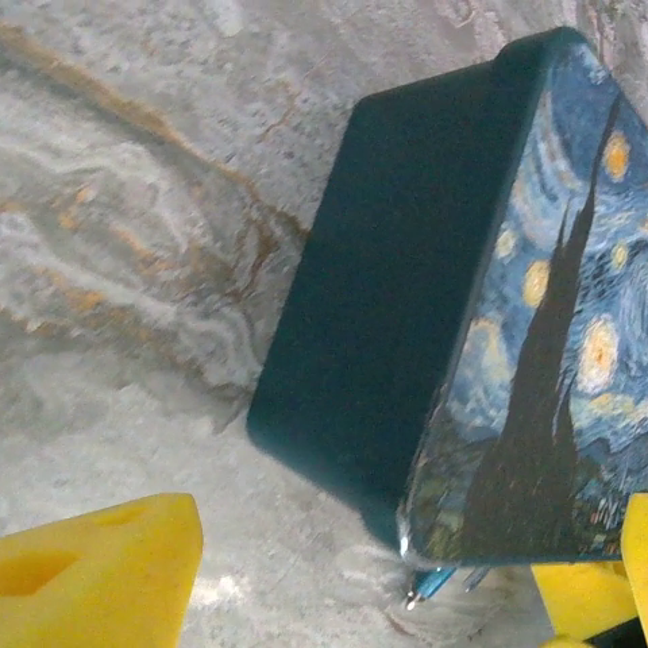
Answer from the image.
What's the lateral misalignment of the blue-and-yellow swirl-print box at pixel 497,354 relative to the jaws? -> Looks like 19 mm to the right.
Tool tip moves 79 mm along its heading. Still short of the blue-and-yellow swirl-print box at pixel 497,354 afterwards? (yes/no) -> No.
